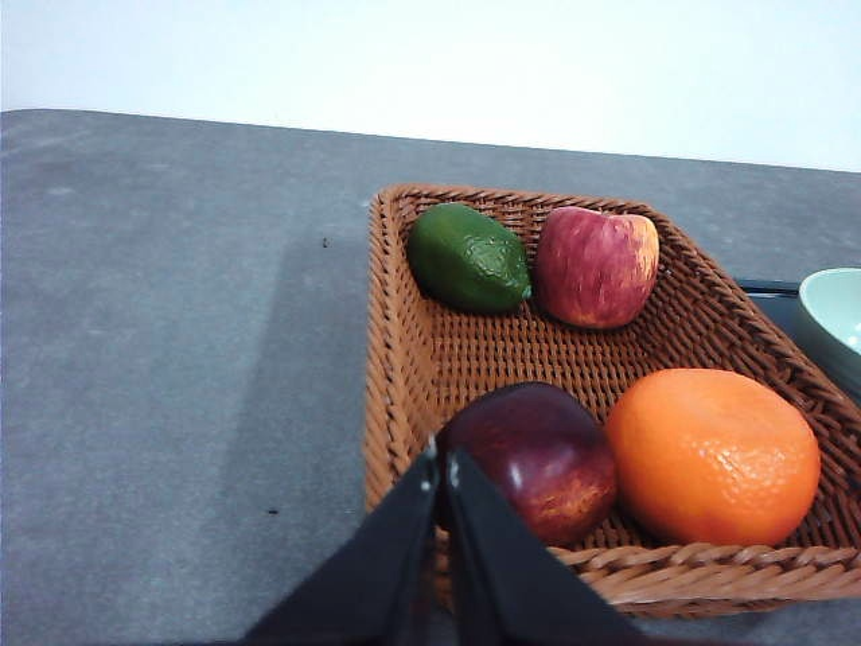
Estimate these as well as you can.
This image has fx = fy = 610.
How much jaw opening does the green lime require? 8.1 centimetres.
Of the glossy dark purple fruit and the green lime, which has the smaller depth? The glossy dark purple fruit.
